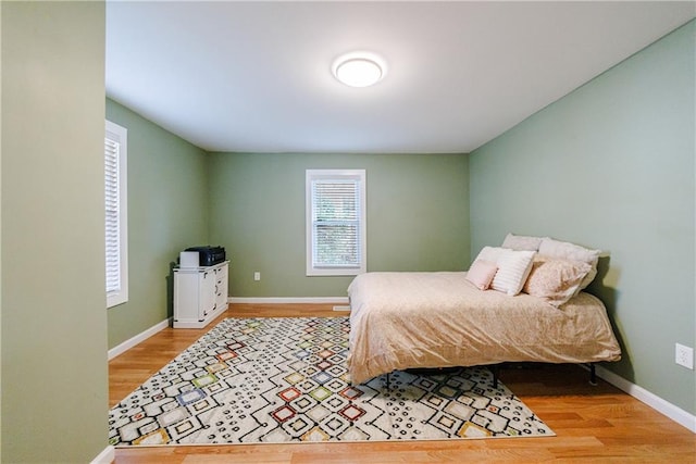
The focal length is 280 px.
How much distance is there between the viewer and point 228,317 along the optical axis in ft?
12.1

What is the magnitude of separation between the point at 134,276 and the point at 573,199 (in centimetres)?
431

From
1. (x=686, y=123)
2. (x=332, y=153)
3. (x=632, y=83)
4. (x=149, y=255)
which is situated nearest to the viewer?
(x=686, y=123)

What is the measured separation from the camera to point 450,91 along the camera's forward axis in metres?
2.43

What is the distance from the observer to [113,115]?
2.60 meters

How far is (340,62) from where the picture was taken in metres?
1.97

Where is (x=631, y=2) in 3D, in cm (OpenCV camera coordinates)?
(151, -122, 148)

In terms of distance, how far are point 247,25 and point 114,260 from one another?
7.97ft

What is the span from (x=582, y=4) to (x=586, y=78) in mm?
1004

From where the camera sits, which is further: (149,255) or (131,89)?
(149,255)

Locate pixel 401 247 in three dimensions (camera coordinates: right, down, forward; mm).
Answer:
(874, 247, 4492)

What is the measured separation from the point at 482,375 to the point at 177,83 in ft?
11.3

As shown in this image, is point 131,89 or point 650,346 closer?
point 650,346

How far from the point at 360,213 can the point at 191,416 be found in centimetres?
330

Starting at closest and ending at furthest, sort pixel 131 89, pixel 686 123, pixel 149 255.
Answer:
pixel 686 123, pixel 131 89, pixel 149 255

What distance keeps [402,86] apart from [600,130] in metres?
1.60

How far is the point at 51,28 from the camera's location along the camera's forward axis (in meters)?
1.11

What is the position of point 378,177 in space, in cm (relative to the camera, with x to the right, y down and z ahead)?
(50, -88, 445)

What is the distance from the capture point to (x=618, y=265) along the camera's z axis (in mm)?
2062

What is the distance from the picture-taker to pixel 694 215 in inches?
63.6

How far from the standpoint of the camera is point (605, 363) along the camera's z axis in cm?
219

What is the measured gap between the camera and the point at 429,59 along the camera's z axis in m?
1.95

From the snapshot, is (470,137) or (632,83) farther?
(470,137)
